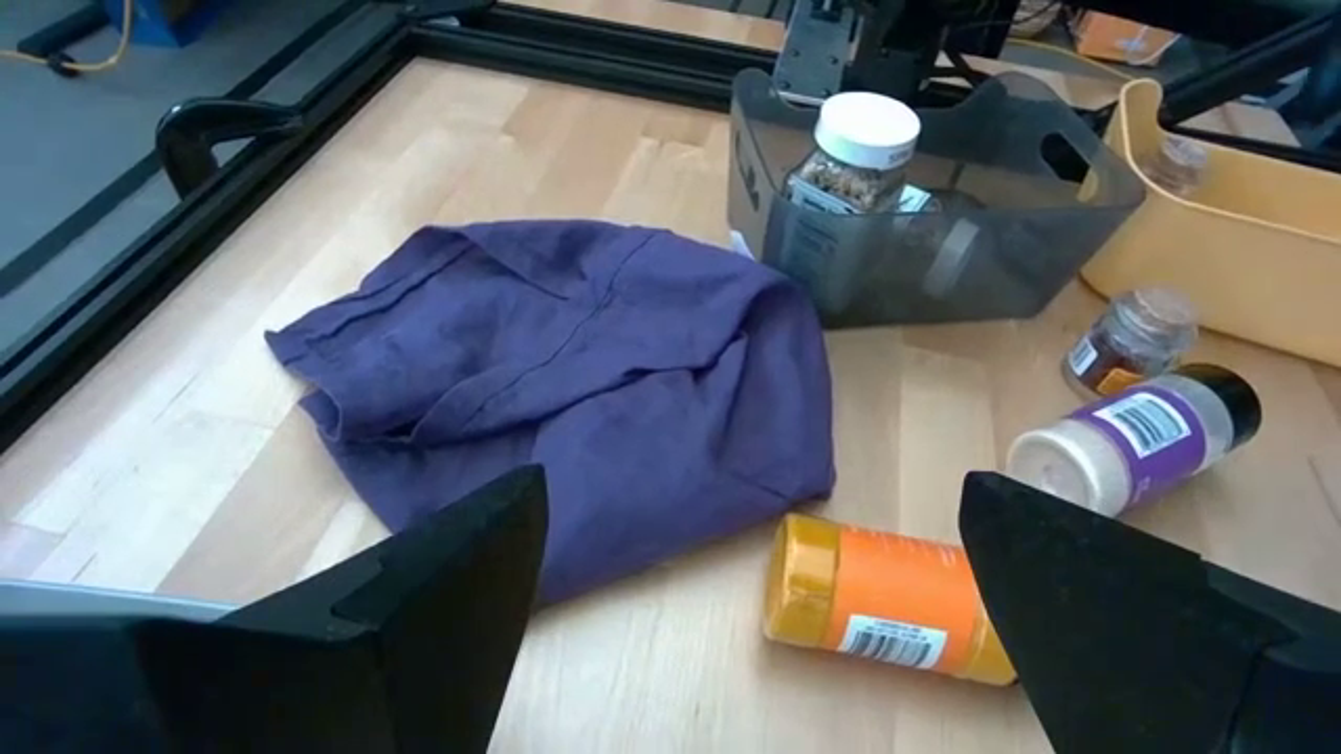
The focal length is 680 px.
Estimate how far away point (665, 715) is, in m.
0.245
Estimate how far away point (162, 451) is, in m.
0.294
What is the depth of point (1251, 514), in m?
0.320
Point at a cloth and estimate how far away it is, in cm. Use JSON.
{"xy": [566, 398], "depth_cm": 30.8}
